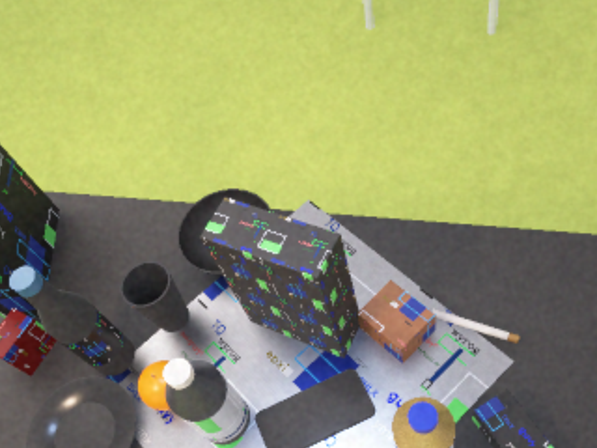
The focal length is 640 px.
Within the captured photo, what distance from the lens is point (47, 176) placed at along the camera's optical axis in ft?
6.646

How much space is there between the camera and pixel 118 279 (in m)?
0.964

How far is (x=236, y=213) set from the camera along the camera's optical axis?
705 mm

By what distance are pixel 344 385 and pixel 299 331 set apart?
9.0 cm

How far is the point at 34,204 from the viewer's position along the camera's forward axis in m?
0.988

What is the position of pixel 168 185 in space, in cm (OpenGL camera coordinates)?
(-38.2, 10.8, -191.3)

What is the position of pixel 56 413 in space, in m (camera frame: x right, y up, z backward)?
(-0.327, -0.257, -0.847)

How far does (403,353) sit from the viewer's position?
781 millimetres

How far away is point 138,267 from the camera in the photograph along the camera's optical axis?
2.767 ft

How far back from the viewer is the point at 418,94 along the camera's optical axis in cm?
192.7

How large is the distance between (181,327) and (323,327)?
0.780ft

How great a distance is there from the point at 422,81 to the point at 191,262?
1258mm

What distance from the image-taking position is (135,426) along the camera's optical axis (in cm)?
81.0

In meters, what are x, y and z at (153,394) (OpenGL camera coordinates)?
(-0.182, -0.215, -0.786)

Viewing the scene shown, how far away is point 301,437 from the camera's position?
767 millimetres
